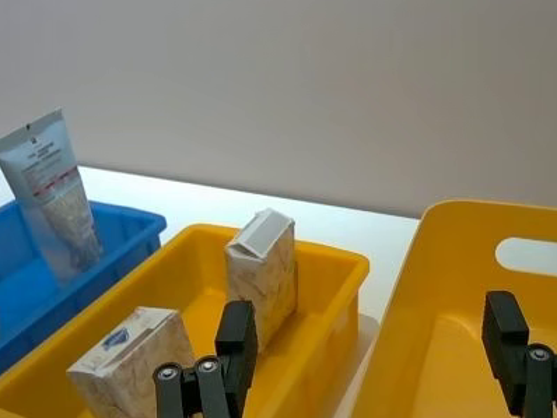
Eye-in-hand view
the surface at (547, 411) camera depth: 13 cm
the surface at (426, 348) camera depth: 45 cm
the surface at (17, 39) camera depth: 78 cm
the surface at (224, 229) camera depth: 51 cm
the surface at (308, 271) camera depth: 48 cm
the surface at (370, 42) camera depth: 58 cm
